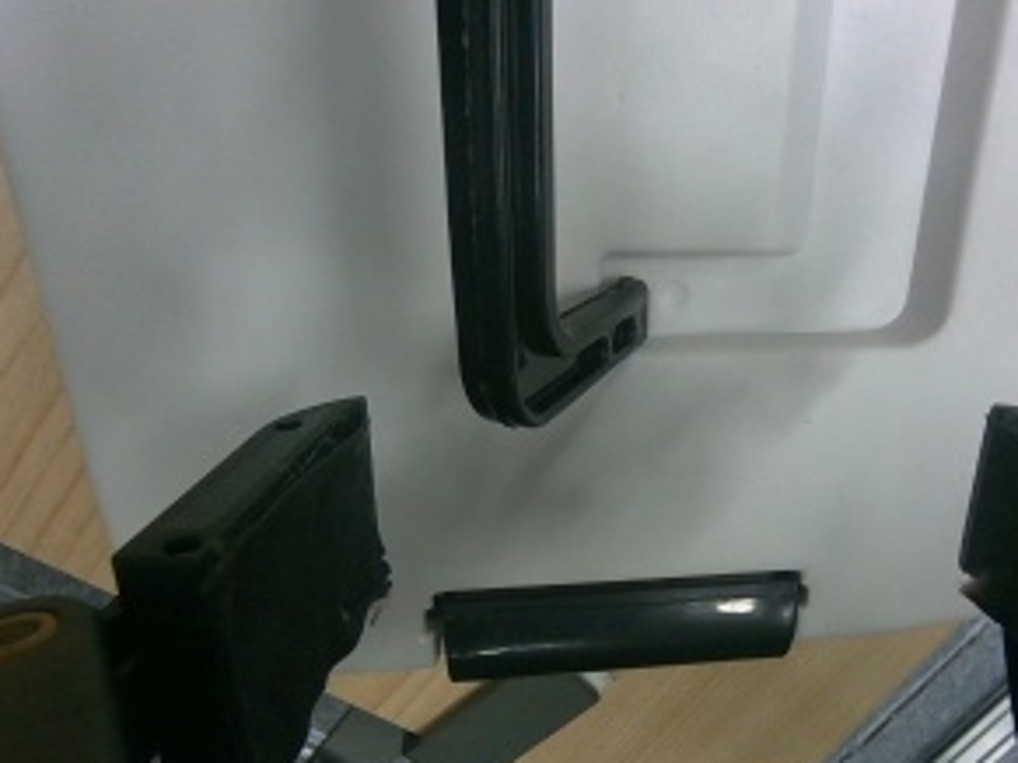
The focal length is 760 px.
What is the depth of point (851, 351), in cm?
12.8
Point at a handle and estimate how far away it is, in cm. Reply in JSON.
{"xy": [509, 225], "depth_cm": 7.4}
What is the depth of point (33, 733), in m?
0.053
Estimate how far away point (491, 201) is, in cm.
7.2
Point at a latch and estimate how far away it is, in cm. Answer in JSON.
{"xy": [613, 624], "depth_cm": 13.8}
